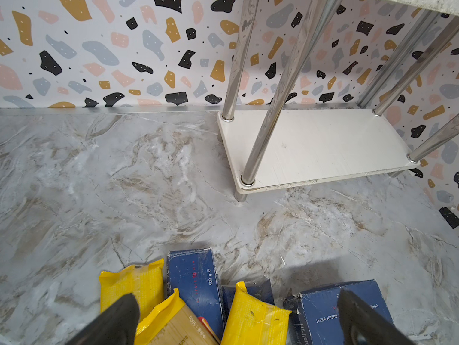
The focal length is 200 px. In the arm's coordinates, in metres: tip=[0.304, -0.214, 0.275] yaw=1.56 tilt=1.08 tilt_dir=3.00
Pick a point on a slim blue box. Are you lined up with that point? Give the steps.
Slim blue box: pixel (196, 281)
Going straight down, the gripper lands at: (202, 323)
Gap right in the picture ≈ -0.015 m
Gap up in the picture ≈ 0.050 m
Picture right, in the arm's axes = (cos(yaw), sin(yaw)) = (cos(1.56), sin(1.56)) = (0.011, 1.000)
Picture up, in the arm's axes = (-sin(yaw), cos(yaw)) = (-1.000, 0.011)
Move = gap right × picture right + gap up × picture up = -0.015 × (0.011, 1.000) + 0.050 × (-1.000, 0.011) = (-0.050, -0.014) m
Target = tip + move = (0.304, -0.214) + (-0.050, -0.014) = (0.254, -0.228) m
Length of the move = √((-0.050)² + (-0.014)²) = 0.052 m
Lined up (within 0.02 m)? 0.052 ≥ 0.02, so no
